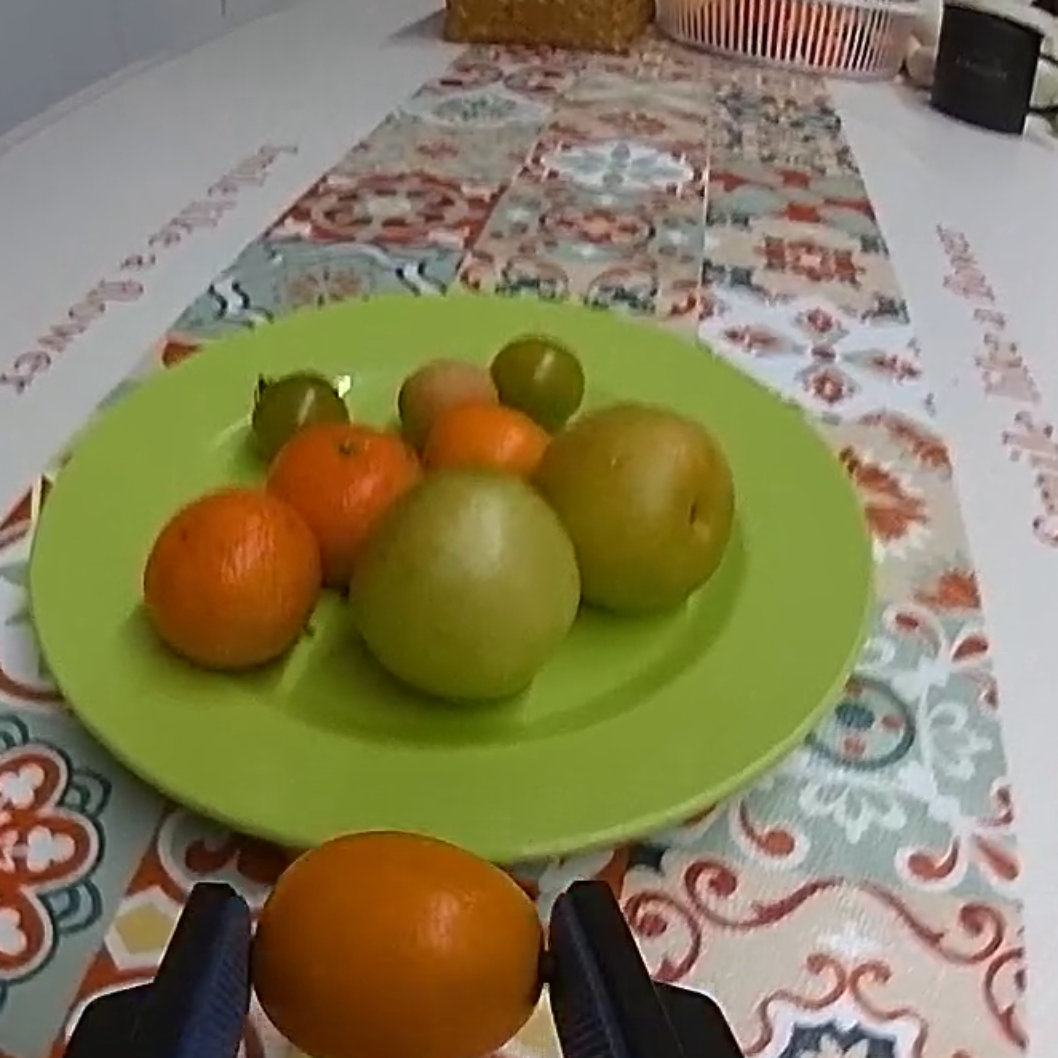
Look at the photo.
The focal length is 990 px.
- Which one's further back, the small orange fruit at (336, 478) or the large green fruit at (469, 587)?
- the small orange fruit
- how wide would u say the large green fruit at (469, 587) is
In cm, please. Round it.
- 4 cm
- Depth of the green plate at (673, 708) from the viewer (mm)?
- 207 mm
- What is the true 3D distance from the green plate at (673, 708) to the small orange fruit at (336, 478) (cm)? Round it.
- 9 cm
